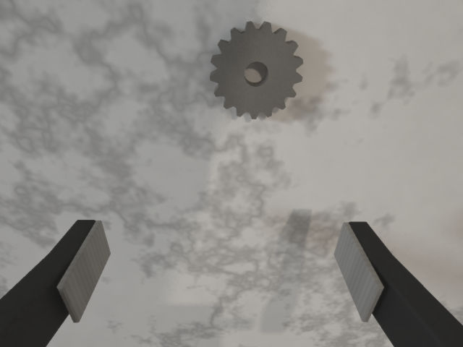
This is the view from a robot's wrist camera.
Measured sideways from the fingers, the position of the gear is 1.2 centimetres right.
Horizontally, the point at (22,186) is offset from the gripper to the left.
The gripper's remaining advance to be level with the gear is 3.5 centimetres.
